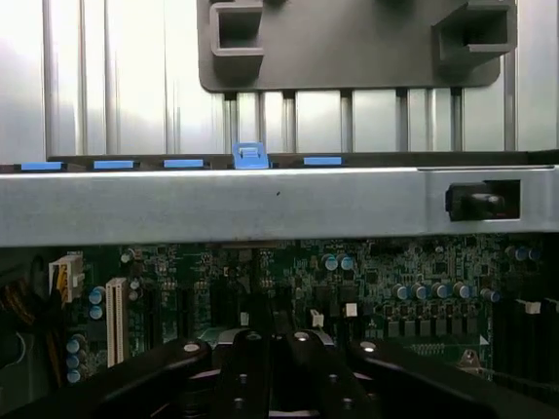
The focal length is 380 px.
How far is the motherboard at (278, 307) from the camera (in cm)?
24.1
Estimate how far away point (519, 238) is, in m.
0.252
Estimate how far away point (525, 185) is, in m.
0.096
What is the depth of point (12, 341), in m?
0.188
